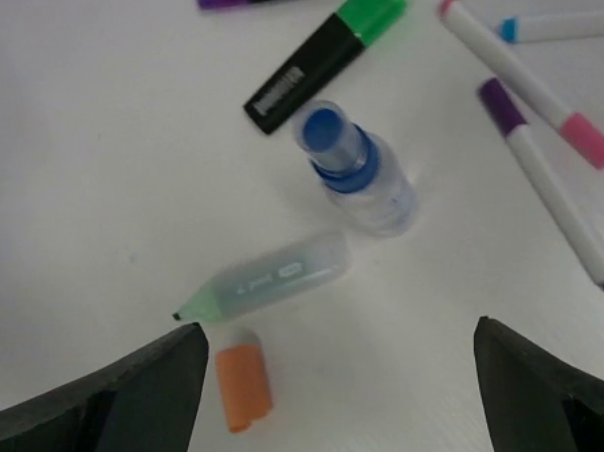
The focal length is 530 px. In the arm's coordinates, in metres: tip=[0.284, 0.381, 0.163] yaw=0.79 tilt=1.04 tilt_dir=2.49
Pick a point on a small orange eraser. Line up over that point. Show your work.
Small orange eraser: pixel (240, 366)
Going straight down, the gripper lands at: (402, 339)
Error right in the picture: about -0.085 m
Error up in the picture: about -0.014 m
Picture right, in the arm's axes = (cos(yaw), sin(yaw)) = (cos(0.79), sin(0.79)) = (0.704, 0.710)
Picture up, in the arm's axes = (-sin(yaw), cos(yaw)) = (-0.710, 0.704)
Move = error right * picture right + error up * picture up = -0.085 * (0.704, 0.710) + (-0.014) * (-0.710, 0.704) = (-0.050, -0.070) m
Target = tip + move = (0.284, 0.381) + (-0.050, -0.070) = (0.234, 0.311) m
Distance to move = sqrt((-0.050)^2 + (-0.070)^2) = 0.086 m
Already lined up (within 0.02 m)? 0.086 >= 0.02, so no
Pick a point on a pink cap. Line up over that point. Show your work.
Pink cap: pixel (580, 133)
Going straight down, the gripper lands at: (402, 339)
Error right in the picture: about 0.091 m
Error up in the picture: about 0.097 m
Picture right, in the arm's axes = (cos(yaw), sin(yaw)) = (cos(0.79), sin(0.79)) = (0.704, 0.710)
Picture up, in the arm's axes = (-sin(yaw), cos(yaw)) = (-0.710, 0.704)
Move = error right * picture right + error up * picture up = 0.091 * (0.704, 0.710) + 0.097 * (-0.710, 0.704) = (-0.005, 0.133) m
Target = tip + move = (0.284, 0.381) + (-0.005, 0.133) = (0.279, 0.514) m
Distance to move = sqrt((-0.005)^2 + 0.133^2) = 0.133 m
Already lined up (within 0.02 m)? 0.133 >= 0.02, so no
